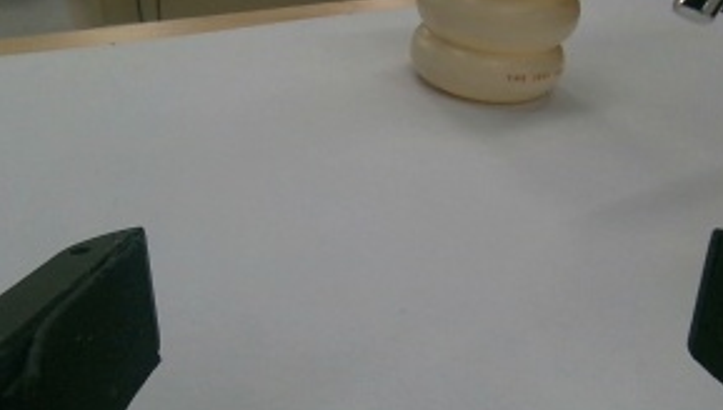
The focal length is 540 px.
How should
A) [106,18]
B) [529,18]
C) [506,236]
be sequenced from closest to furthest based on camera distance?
[506,236], [529,18], [106,18]

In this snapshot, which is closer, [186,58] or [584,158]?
[584,158]

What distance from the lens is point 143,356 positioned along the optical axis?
0.279ft

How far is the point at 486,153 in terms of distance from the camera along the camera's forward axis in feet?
0.98

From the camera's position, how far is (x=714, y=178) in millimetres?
295

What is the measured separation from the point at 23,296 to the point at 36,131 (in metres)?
0.25

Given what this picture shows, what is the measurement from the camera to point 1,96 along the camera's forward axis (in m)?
0.31

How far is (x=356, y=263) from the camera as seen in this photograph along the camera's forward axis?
21.6cm

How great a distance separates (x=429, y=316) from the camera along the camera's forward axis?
19.6 cm

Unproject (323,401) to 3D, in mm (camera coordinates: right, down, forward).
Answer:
(-11, 60, 163)

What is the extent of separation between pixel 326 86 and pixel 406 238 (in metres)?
0.16

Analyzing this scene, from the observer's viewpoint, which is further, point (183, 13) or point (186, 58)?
point (183, 13)

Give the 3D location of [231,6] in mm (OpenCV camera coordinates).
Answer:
(-371, -567, 1591)

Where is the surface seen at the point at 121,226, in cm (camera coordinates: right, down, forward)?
(-9.9, 0.9, 22.5)

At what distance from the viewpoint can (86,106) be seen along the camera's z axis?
0.31m

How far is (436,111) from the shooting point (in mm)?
338

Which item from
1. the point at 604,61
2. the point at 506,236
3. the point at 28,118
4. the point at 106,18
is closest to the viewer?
the point at 506,236

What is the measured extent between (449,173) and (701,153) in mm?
161

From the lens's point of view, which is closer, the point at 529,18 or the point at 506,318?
the point at 506,318

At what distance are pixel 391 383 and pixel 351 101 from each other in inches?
8.24

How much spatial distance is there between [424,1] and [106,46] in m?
0.22

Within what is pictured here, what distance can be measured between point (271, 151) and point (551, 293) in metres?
0.15

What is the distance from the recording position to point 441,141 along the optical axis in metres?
0.31
